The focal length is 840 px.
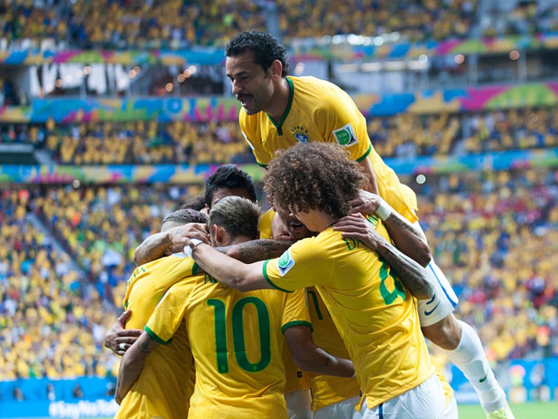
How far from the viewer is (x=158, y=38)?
1313 inches

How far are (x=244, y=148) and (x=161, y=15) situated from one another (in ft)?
22.5

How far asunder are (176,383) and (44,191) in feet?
87.7

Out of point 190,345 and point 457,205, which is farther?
point 457,205

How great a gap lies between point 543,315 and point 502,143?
10.7 m

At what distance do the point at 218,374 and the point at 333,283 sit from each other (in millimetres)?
774

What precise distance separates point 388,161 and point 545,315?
10294 mm

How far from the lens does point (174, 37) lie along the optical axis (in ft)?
110

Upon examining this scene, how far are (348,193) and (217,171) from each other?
4.61ft

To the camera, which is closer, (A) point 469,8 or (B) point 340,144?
(B) point 340,144

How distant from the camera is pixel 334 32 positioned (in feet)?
114

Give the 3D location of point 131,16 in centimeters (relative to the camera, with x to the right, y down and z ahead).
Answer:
(-596, -778, 3395)

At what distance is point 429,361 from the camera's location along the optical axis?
4444 mm

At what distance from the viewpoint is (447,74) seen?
34995 mm

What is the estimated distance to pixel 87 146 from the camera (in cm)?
3113

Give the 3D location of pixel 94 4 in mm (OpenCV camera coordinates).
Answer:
(-7363, -8189, 33567)

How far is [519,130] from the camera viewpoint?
33567 millimetres

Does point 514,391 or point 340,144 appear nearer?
point 340,144

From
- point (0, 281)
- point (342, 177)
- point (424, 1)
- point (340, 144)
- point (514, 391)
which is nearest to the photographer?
point (342, 177)

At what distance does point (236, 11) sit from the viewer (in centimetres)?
3515

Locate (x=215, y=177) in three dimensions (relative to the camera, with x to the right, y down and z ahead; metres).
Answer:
(-0.40, -0.20, 5.33)

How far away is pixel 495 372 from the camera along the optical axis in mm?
20379

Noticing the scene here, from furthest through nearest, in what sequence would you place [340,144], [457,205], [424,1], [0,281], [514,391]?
[424,1] > [457,205] > [0,281] > [514,391] > [340,144]
